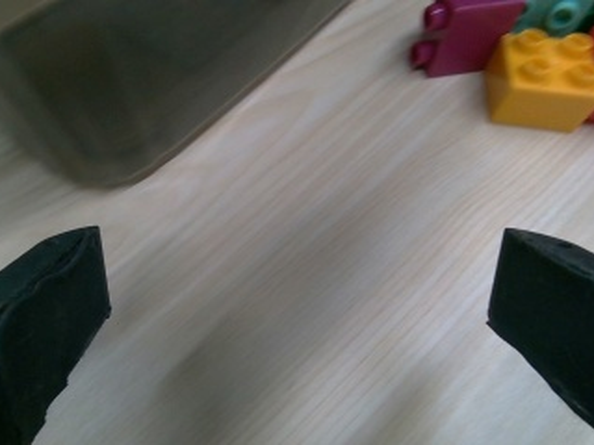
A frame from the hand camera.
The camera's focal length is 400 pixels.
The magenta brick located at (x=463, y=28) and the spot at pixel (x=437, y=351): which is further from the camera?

magenta brick located at (x=463, y=28)

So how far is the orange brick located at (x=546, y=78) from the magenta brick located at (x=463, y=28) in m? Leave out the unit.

0.036

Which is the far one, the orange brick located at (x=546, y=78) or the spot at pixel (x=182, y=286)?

orange brick located at (x=546, y=78)

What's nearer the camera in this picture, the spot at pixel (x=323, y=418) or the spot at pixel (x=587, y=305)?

spot at pixel (x=587, y=305)

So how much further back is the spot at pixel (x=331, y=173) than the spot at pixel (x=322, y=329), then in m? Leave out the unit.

0.029

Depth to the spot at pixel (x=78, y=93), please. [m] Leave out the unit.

0.104

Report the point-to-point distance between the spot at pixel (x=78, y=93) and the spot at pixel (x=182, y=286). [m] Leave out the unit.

0.065

